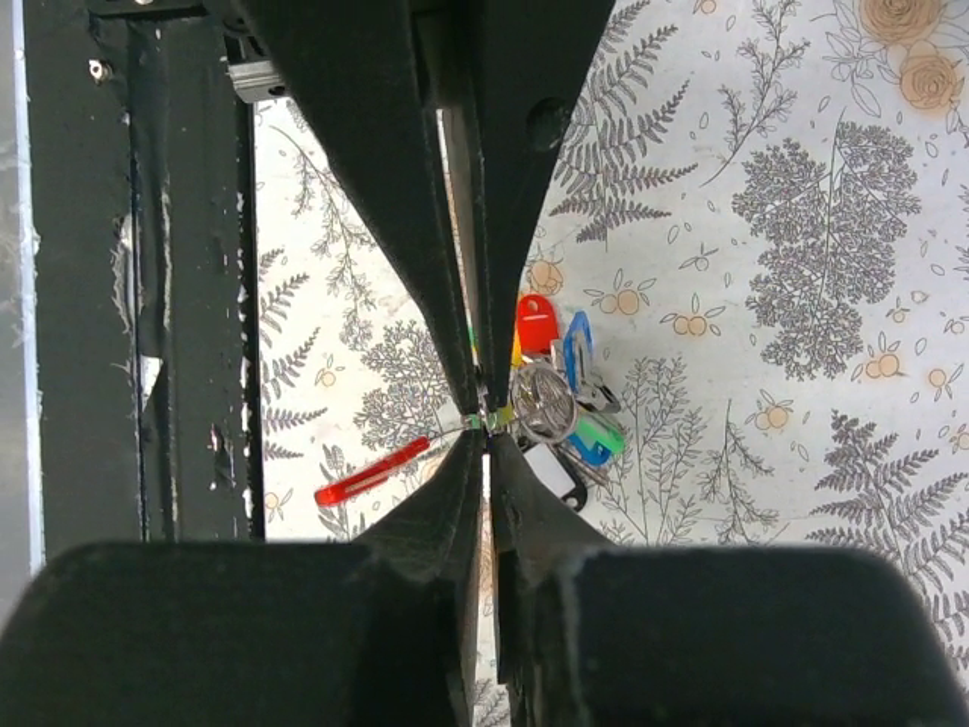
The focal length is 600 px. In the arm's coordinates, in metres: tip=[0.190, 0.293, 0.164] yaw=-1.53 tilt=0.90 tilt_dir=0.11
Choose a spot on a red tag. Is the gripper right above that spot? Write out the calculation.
Red tag: at (536, 314)
Going straight down, the gripper lands at: (515, 412)
Error right in the image ≈ 0.011 m
Error up in the image ≈ 0.049 m
Image right, in the arm's axes = (cos(yaw), sin(yaw)) = (cos(-1.53), sin(-1.53)) = (0.041, -0.999)
Image up, in the arm's axes = (-sin(yaw), cos(yaw)) = (0.999, 0.041)
Move = error right · image right + error up · image up = 0.011 · (0.041, -0.999) + 0.049 · (0.999, 0.041) = (0.049, -0.009) m
Target = tip + move = (0.190, 0.293) + (0.049, -0.009) = (0.239, 0.284) m
Length of the move = √(0.049² + (-0.009)²) = 0.050 m
Lined up (within 0.02 m)? 0.050 ≥ 0.02, so no
